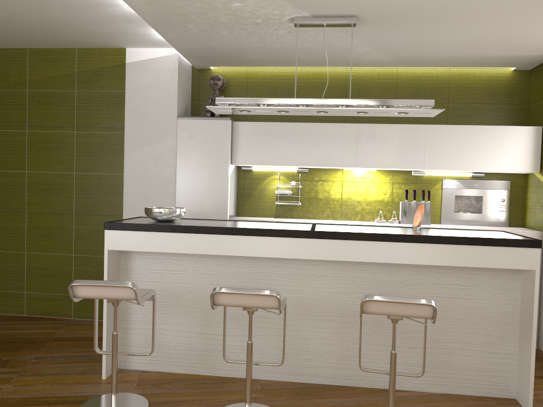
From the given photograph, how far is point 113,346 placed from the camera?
2.92 m

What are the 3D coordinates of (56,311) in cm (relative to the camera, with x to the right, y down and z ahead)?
(-222, 112, 485)

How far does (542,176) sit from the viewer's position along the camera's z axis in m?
4.39

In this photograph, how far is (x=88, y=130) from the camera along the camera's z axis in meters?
4.74

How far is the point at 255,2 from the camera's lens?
10.4ft

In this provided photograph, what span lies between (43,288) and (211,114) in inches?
98.4

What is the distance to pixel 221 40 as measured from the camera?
4.05 metres

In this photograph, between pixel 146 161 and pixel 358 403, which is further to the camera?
pixel 146 161

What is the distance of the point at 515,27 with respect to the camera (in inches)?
138

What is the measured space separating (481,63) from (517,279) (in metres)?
2.29

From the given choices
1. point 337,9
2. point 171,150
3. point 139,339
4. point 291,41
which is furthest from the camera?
point 171,150

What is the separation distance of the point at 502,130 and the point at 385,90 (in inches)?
46.8

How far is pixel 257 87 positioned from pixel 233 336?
2705 millimetres

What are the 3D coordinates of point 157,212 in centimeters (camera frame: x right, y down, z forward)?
(-84, 6, 348)

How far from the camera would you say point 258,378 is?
3.47 meters

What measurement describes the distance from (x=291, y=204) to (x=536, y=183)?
2.37 meters

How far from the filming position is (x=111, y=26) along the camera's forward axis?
4025 millimetres

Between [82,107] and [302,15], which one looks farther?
[82,107]

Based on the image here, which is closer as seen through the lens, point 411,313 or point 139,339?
point 411,313

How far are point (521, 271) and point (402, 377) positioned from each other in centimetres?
111

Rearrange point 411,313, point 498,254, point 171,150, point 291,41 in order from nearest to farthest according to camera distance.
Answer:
point 411,313 → point 498,254 → point 291,41 → point 171,150

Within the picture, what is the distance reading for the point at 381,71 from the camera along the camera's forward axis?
487cm

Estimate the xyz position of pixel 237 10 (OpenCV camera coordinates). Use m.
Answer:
(-0.24, -1.37, 3.34)
